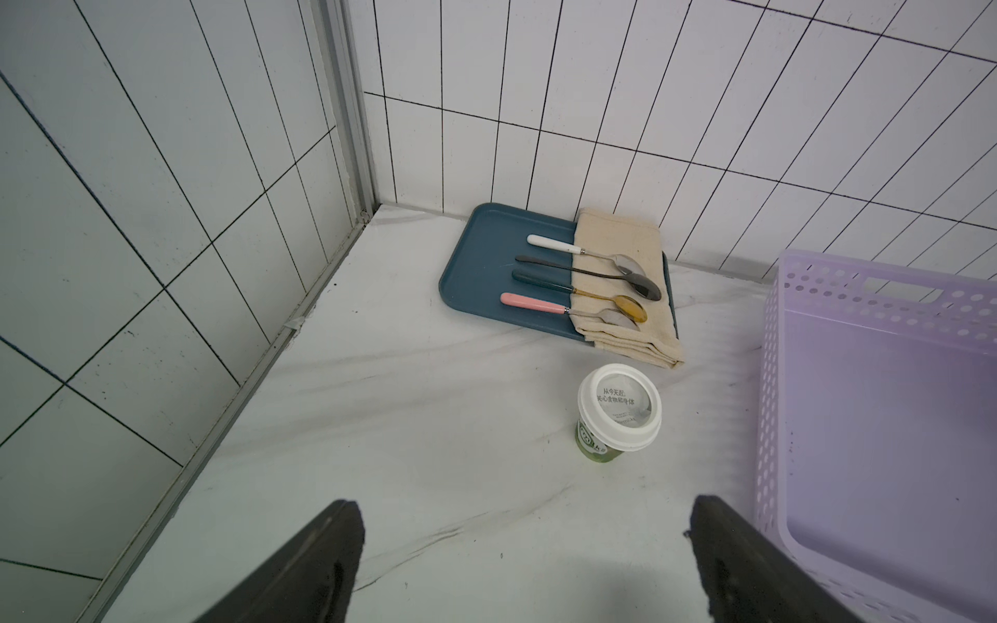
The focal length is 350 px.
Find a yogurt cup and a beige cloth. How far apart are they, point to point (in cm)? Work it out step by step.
Yogurt cup: pixel (618, 427), depth ~ 27.8 cm
Beige cloth: pixel (607, 234), depth ~ 53.3 cm
Gap in the image plane ~ 20.5 cm
Depth gap = 53.3 - 27.8 = 25.5 cm
Total distance = sqrt(gap in the image plane**2 + depth gap**2) = sqrt(20.5**2 + 25.5**2) = 32.7 cm
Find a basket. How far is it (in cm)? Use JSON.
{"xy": [877, 481], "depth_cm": 33.4}
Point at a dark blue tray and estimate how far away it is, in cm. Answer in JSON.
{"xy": [475, 280], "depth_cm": 46.5}
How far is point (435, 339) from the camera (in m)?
0.398
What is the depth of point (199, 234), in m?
0.308
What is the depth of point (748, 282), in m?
0.563
